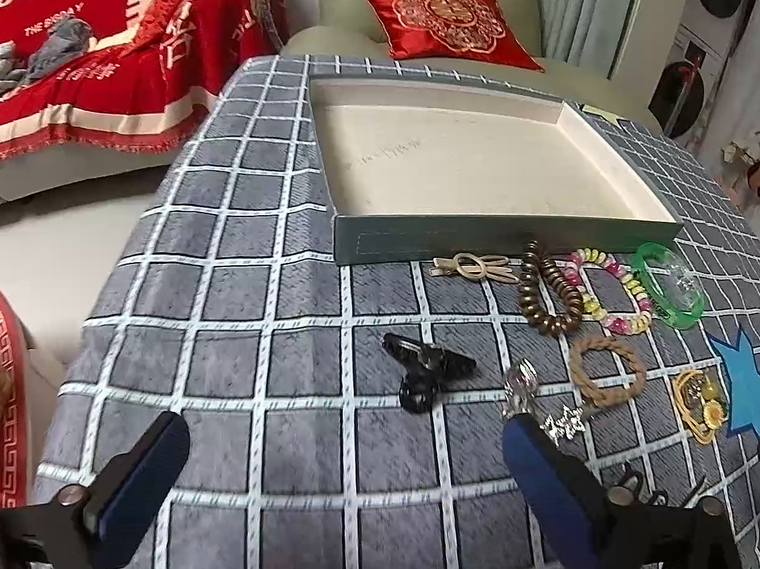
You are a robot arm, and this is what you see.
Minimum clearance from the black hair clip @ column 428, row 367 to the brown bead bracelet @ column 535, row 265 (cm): 4.7
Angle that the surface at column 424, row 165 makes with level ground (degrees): 1
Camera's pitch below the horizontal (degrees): 51
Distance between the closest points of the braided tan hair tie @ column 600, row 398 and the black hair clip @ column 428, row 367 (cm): 5.5
